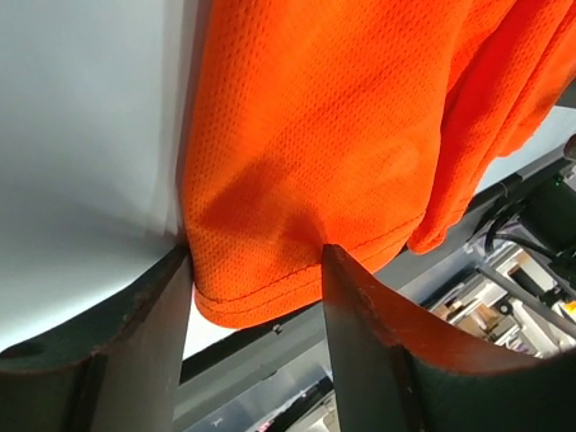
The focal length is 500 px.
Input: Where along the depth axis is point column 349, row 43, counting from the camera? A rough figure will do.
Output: I'd say 11 cm.
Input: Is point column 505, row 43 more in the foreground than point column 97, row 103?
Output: nope
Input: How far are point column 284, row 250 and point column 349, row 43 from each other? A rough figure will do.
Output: approx 7 cm
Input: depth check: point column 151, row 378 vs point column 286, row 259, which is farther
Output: I think point column 286, row 259.
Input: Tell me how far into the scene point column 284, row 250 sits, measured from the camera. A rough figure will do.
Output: Looks like 15 cm.
